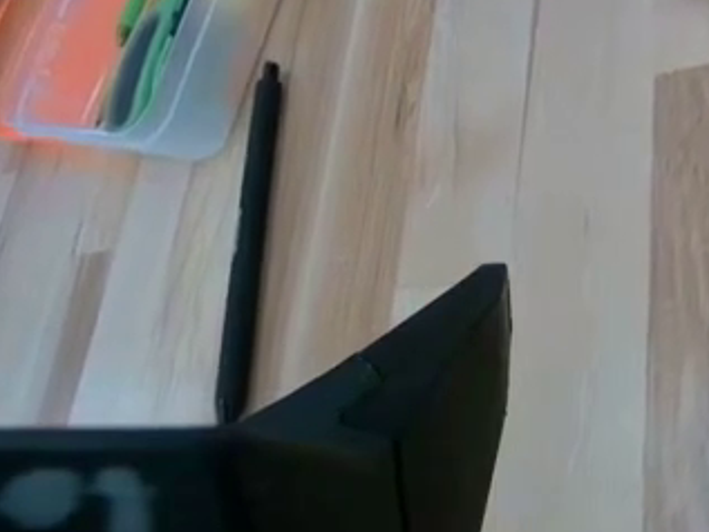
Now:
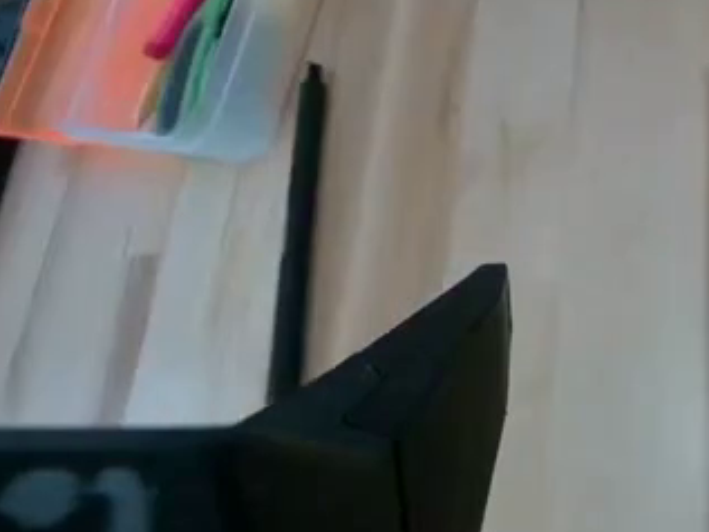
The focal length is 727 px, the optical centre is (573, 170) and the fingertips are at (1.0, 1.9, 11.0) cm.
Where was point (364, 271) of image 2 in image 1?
[317, 271]
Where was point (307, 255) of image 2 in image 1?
[260, 256]
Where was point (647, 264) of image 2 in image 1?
[594, 263]
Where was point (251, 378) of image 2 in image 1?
[201, 378]
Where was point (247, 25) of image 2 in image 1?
[204, 22]
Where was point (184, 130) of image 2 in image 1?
[137, 127]
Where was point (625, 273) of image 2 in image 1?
[572, 272]
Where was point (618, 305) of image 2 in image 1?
[565, 303]
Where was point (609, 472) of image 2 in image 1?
[553, 471]
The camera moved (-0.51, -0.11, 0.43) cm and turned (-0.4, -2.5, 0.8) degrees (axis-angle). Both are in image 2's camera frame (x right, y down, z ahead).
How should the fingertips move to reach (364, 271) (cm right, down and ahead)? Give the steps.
In image 1: (317, 271)
Lens distortion: small, but the point shifts too little to triangulate reliably
Estimated depth ≈ 24.8 cm
Right of the camera = (x − centre x) × depth / focal length = (364 − 573) × 24.8 / 727 = -7.1 cm
Down from the camera = (y − centre y) × depth / focal length = (271 − 170) × 24.8 / 727 = 3.4 cm
Offset = (right, down, depth) − fingertips = (-7.1, 3.4, 24.8) − (1.0, 1.9, 11.0) = (-8.1, 1.5, 13.8) cm
Is that point where the fingertips would close? no
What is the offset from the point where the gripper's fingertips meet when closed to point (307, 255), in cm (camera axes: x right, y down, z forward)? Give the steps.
In image 1: (260, 256)
Lens distortion: small
With the camera's turn undone = (260, 256) rotated by (0.4, 2.5, -0.8) degrees = (298, 253)
Shift in x = 298 − 307 = -9 px, too small to triangulate
Estimated depth ≈ 26.7 cm
Right of the camera = (x − centre x) × depth / focal length = (307 − 573) × 26.7 / 727 = -9.8 cm
Down from the camera = (y − centre y) × depth / focal length = (255 − 170) × 26.7 / 727 = 3.1 cm
Offset = (right, down, depth) − fingertips = (-9.8, 3.1, 26.7) − (1.0, 1.9, 11.0) = (-10.8, 1.2, 15.7) cm
Is that point where the fingertips would close? no
